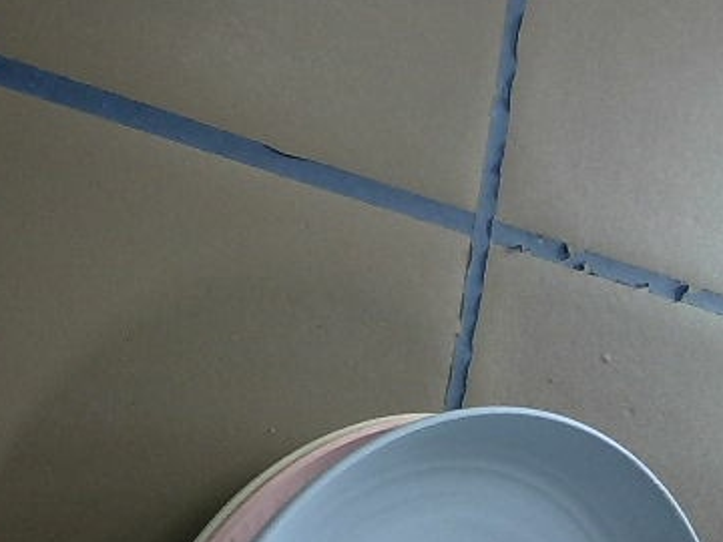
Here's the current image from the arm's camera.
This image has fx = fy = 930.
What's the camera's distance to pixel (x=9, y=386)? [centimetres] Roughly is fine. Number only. 30
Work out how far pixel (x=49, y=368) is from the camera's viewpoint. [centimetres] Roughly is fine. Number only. 31
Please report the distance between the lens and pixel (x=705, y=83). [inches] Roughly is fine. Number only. 19
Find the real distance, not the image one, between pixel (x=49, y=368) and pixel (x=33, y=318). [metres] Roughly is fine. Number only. 0.02
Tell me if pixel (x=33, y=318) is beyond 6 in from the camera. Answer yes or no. Yes.
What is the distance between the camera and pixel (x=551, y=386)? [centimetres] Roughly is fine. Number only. 42
